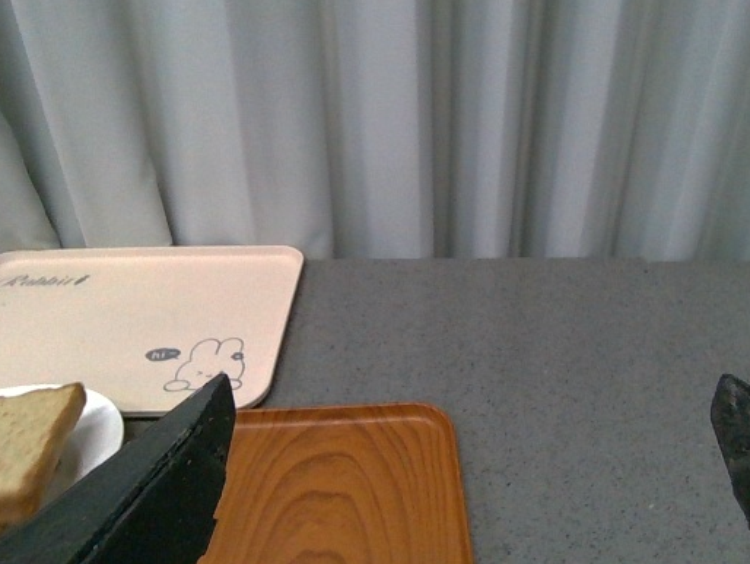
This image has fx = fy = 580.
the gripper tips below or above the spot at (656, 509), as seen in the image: above
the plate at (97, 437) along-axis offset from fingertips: 8.8 inches
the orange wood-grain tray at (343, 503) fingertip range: 13.5 inches
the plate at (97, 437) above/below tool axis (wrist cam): down by 10.1 inches
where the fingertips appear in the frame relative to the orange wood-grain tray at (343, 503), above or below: above
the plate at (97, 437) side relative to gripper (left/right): left
